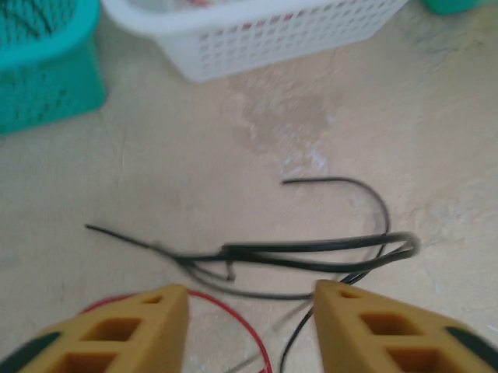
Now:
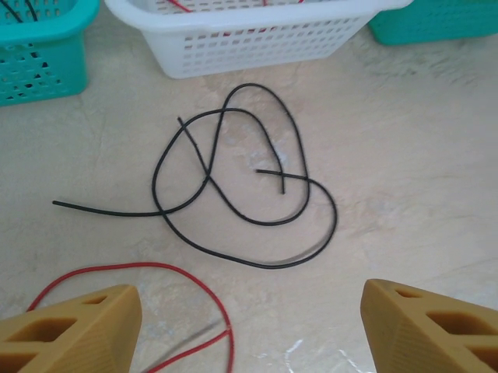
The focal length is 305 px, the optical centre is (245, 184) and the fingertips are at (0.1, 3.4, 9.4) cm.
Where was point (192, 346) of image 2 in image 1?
out of view
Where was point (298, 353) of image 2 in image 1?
out of view
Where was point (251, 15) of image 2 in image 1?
[274, 1]
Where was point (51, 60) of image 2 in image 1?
[64, 77]
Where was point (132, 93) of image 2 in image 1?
[152, 103]
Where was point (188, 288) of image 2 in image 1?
[220, 318]
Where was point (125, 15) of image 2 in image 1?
[129, 22]
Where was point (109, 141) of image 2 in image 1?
[130, 158]
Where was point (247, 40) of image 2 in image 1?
[271, 31]
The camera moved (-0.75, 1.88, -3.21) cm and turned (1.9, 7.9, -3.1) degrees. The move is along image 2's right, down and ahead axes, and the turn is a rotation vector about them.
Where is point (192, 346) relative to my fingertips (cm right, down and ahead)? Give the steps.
Same point in image 1: out of view, so can't triangulate
Depth by eye ≈ 22.8 cm
Right of the camera ≈ -4.1 cm
Down from the camera ≈ 12.3 cm
Offset = (right, down, depth) - fingertips = (-4.1, 12.3, 22.8) - (0.1, 3.4, 9.4) = (-4.2, 8.9, 13.4) cm
If I closed now, would that point be between the fingertips? no
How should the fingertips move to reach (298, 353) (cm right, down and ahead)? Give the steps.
Same point in image 1: out of view, so can't triangulate
Depth by eye ≈ 23.8 cm
Right of the camera = (x - centre x) × depth / focal length = (298 - 245) × 23.8 / 305 = 4.1 cm
Down from the camera = (y - centre y) × depth / focal length = (353 - 184) × 23.8 / 305 = 13.2 cm
Offset = (right, down, depth) - fingertips = (4.1, 13.2, 23.8) - (0.1, 3.4, 9.4) = (4.0, 9.8, 14.4) cm
If I closed now, would that point be between the fingertips? no
